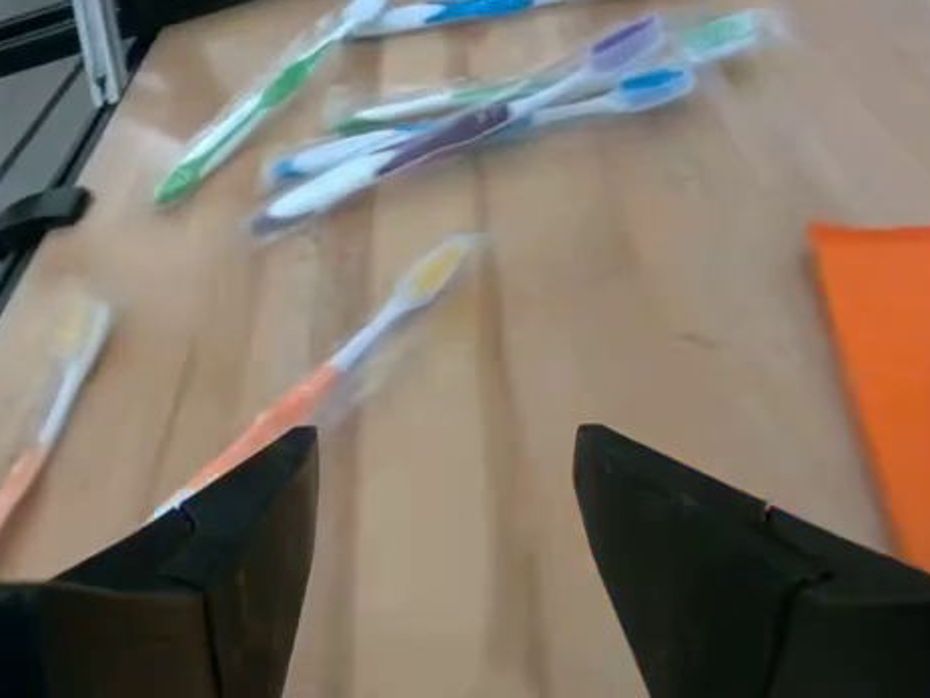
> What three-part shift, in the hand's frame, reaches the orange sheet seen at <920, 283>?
13.9 cm right, 0.8 cm up and 7.7 cm forward to get there.
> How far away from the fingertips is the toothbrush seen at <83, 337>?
Approximately 20.2 cm.
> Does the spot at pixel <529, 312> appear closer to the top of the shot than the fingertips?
Yes.
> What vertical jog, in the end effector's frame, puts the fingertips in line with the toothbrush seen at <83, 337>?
For the arm to point straight at the toothbrush seen at <83, 337>, its up/down shift in gripper coordinates is 3.6 cm down.
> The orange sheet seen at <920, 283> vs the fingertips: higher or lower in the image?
The orange sheet seen at <920, 283> is higher in the image.
